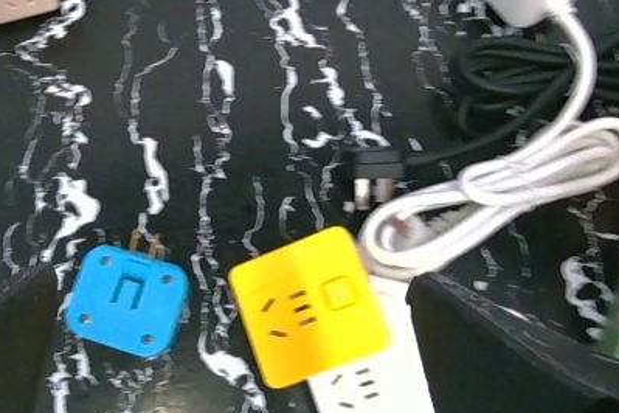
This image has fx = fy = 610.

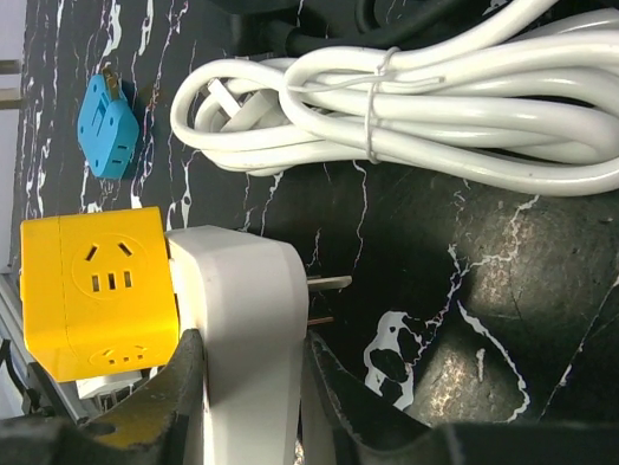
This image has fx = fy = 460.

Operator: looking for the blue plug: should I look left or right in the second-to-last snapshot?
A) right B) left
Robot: B) left
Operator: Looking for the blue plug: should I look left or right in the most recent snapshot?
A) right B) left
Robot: B) left
